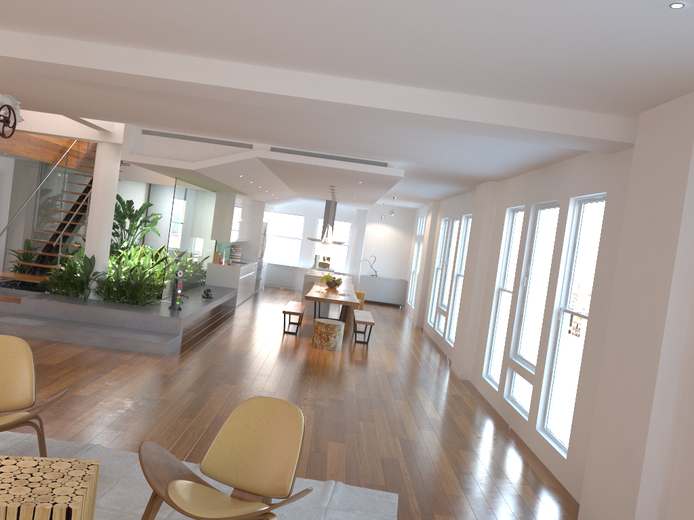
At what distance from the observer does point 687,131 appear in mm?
3418

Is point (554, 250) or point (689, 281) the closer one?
point (689, 281)

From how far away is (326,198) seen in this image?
45.2ft

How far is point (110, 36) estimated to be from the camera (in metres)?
3.88

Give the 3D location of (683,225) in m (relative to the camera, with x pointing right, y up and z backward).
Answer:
(1.88, 0.19, -3.36)

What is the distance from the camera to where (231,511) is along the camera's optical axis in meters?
2.78

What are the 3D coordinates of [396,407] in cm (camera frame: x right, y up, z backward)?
(53, -156, -635)

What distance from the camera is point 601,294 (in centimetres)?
452

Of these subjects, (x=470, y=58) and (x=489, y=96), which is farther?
(x=489, y=96)

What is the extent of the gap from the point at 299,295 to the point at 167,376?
9535 millimetres

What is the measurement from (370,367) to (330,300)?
5.55 ft

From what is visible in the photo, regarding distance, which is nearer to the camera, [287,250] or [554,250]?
[554,250]

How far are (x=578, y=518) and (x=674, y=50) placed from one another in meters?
3.05

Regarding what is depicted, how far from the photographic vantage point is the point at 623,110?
4.01m

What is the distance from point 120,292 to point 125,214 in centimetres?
361

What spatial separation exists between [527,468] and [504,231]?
325 centimetres

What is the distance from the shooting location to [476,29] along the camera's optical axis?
9.54 ft

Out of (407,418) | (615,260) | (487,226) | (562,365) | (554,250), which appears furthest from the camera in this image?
(487,226)

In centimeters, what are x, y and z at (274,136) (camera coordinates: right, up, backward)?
(-80, 137, -663)

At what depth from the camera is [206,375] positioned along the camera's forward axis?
6.60 meters

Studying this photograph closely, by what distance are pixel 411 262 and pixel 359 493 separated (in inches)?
488

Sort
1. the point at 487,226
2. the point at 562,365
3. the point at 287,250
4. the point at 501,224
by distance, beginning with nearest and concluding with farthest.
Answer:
the point at 562,365
the point at 501,224
the point at 487,226
the point at 287,250

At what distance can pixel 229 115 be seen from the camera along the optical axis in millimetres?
5690
